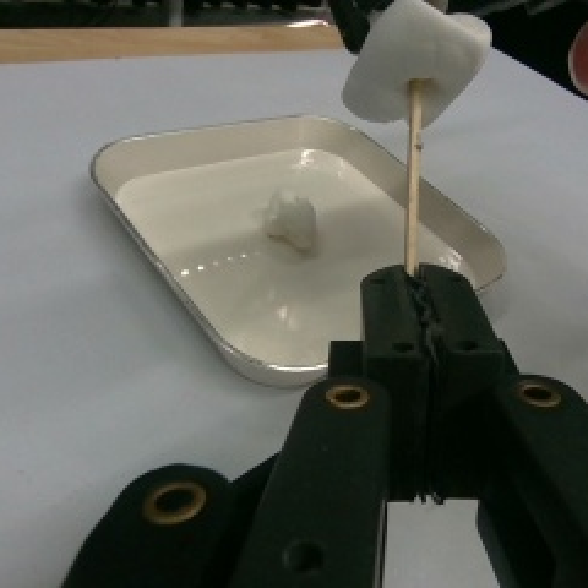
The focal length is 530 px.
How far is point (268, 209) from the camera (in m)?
0.251
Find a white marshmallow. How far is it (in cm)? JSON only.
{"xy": [290, 219], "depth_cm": 24.0}
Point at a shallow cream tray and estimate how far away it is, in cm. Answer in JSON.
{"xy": [189, 182], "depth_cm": 25.7}
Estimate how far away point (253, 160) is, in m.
0.285
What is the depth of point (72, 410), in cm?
16.2
